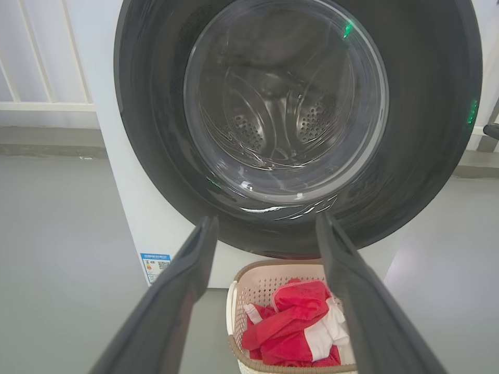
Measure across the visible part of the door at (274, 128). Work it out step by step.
Real size ≈ 47.5 cm
Opposite edges: (123, 128), (473, 128)
Apparent size = 473 − 123 = 350 px
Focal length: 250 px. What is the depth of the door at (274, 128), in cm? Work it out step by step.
Depth = focal length × real size / apparent size = 250 × 47.5 / 350 = 33.9 cm
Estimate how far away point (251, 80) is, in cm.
39.4
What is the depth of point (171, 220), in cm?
49.9
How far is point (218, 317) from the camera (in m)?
0.564
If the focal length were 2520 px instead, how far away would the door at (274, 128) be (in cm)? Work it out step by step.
Depth = focal length × real size / apparent size = 2520 × 47.5 / 350 = 342.0 cm
